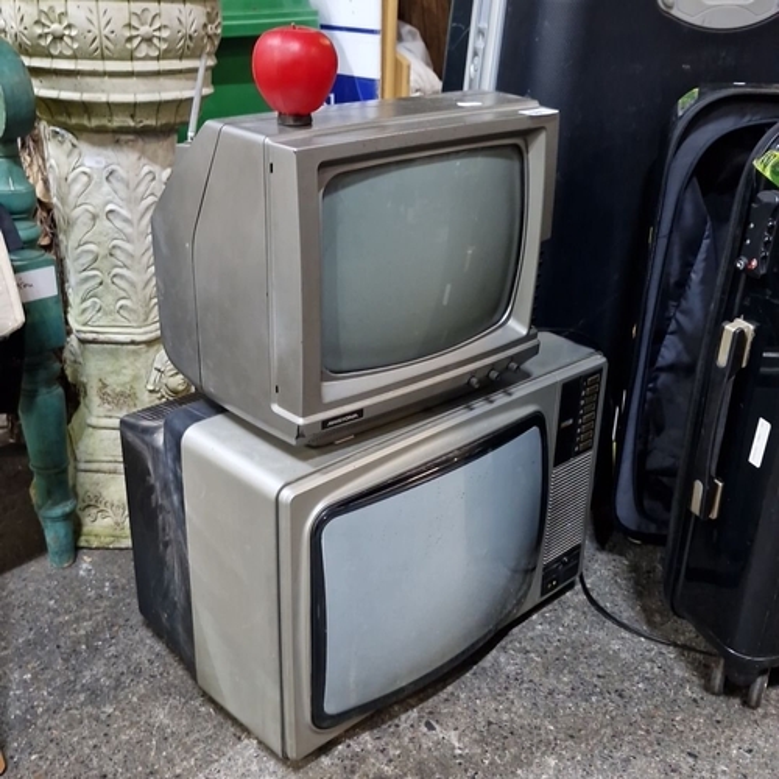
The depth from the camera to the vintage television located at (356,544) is 1.32 meters.
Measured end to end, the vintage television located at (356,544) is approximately 0.48 meters.
